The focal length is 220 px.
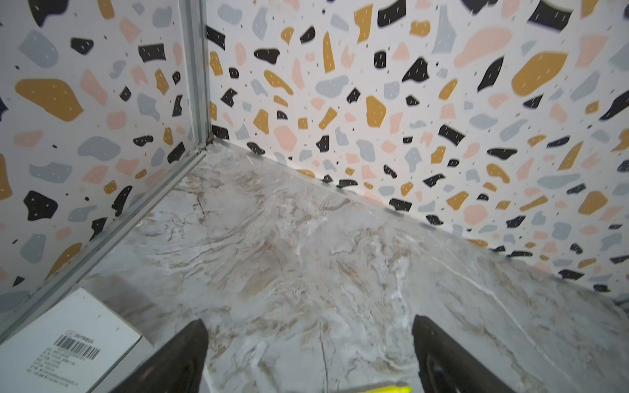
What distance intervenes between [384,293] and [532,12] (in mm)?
456

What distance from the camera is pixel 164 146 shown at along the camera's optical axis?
17.80 inches

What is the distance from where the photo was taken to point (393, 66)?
1.287 feet

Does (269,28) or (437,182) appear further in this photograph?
(437,182)

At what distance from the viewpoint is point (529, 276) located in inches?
21.62

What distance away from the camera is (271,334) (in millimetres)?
310

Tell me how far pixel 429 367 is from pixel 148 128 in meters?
0.499

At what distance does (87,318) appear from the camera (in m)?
0.227

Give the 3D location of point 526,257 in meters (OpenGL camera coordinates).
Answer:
(0.580, -0.135, -0.592)

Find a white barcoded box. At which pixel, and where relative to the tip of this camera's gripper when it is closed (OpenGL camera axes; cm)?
(68, 343), offset (-23.5, -7.5, -11.7)

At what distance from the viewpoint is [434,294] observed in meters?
0.433

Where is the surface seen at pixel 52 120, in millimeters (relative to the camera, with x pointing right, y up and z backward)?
(-308, 94, -263)

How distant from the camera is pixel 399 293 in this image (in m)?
0.410

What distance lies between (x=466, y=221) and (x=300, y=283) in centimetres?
47.0

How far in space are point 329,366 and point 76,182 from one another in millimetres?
429

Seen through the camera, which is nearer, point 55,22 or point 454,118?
point 55,22

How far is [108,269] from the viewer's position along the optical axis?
0.305 m
